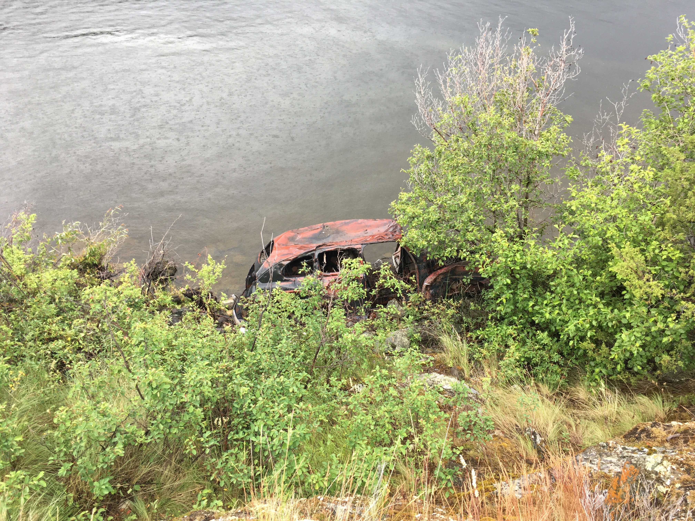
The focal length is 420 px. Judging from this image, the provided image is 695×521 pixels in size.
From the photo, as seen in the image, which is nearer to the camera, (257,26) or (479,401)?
(479,401)

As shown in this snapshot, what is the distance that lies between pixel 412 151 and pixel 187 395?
6090 millimetres

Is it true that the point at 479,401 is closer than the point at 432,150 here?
Yes

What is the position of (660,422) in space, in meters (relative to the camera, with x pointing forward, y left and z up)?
(4.21, -3.13, -1.62)

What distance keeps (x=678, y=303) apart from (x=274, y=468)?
4.74 m

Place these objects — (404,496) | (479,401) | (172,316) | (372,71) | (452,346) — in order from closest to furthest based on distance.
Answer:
(404,496) → (479,401) → (452,346) → (172,316) → (372,71)

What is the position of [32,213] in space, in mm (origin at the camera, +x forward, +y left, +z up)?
(10594, 7934, 1187)

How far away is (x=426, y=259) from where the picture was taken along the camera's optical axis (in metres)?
7.52

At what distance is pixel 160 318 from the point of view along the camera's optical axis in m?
5.11

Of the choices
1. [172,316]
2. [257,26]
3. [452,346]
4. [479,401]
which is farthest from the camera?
[257,26]

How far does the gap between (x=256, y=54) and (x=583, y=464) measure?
20.3 metres

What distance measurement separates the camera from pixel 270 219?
11391 millimetres

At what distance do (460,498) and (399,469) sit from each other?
0.62 meters

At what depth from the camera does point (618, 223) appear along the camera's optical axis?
532cm

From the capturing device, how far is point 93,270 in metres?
8.68

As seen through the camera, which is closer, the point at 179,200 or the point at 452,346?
the point at 452,346

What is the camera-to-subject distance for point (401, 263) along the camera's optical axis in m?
8.14

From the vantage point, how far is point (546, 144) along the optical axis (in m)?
6.64

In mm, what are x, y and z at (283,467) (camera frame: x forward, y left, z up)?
(3248, 494, -1600)

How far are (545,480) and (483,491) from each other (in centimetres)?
50

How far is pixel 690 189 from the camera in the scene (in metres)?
5.00

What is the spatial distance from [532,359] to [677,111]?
4.06 meters

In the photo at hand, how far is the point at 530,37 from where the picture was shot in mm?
23938
